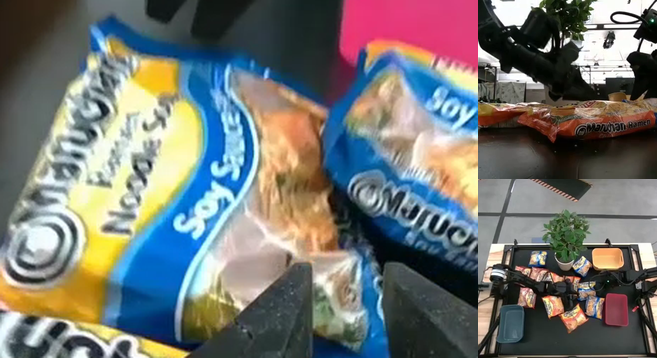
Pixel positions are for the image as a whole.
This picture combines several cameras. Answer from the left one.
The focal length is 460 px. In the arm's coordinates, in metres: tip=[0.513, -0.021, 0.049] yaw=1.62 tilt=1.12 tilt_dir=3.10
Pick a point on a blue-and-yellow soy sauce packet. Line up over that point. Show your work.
Blue-and-yellow soy sauce packet: at (183, 198)
Spot straight below the gripper: (337, 309)
Offset right in the image: about -0.043 m
Offset up in the image: about 0.023 m
Image right, in the arm's axes = (cos(yaw), sin(yaw)) = (cos(1.62), sin(1.62)) = (-0.049, 0.999)
Image up, in the arm's axes = (-sin(yaw), cos(yaw)) = (-0.999, -0.049)
Move = offset right * image right + offset up * image up = -0.043 * (-0.049, 0.999) + 0.023 * (-0.999, -0.049) = (-0.021, -0.044) m
New position = tip + move = (0.513, -0.021) + (-0.021, -0.044) = (0.492, -0.065) m
Length of the move = sqrt((-0.021)^2 + (-0.044)^2) = 0.049 m
Lined up before moving (within 0.02 m)? 0.049 >= 0.02, so no
